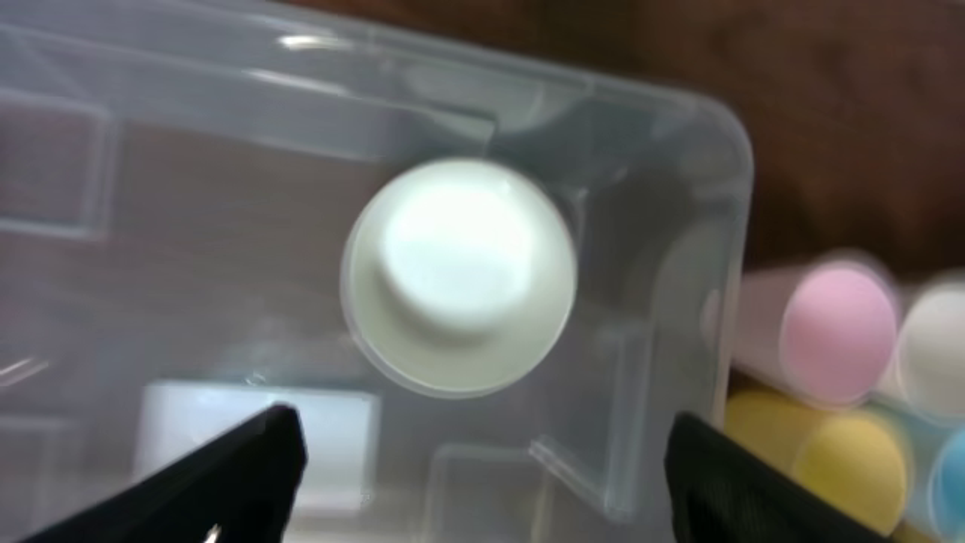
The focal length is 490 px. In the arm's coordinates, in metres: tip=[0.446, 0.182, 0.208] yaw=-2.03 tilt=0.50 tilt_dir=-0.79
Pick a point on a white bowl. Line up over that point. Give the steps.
White bowl: pixel (460, 257)
Spot straight below the gripper: (422, 343)
Error right in the image ~ 0.023 m
Error up in the image ~ 0.050 m
Image right, in the arm's axes = (cos(yaw), sin(yaw)) = (cos(-2.03), sin(-2.03)) = (-0.443, -0.896)
Image up, in the arm's axes = (-sin(yaw), cos(yaw)) = (0.896, -0.443)
Move = error right * image right + error up * image up = 0.023 * (-0.443, -0.896) + 0.050 * (0.896, -0.443) = (0.035, -0.043) m
Target = tip + move = (0.446, 0.182) + (0.035, -0.043) = (0.481, 0.139) m
Length of the move = sqrt(0.035**2 + (-0.043)**2) = 0.055 m
Lined up already (within 0.02 m)? 0.055 >= 0.02, so no
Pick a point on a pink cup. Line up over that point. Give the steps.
Pink cup: pixel (816, 338)
Spot straight below the gripper: (422, 343)
Error right in the image ~ 0.212 m
Error up in the image ~ 0.006 m
Image right, in the arm's axes = (cos(yaw), sin(yaw)) = (cos(-2.03), sin(-2.03)) = (-0.443, -0.896)
Image up, in the arm's axes = (-sin(yaw), cos(yaw)) = (0.896, -0.443)
Move = error right * image right + error up * image up = 0.212 * (-0.443, -0.896) + 0.006 * (0.896, -0.443) = (-0.089, -0.193) m
Target = tip + move = (0.446, 0.182) + (-0.089, -0.193) = (0.357, -0.011) m
Length of the move = sqrt((-0.089)**2 + (-0.193)**2) = 0.213 m
Lined up already (within 0.02 m)? 0.213 >= 0.02, so no
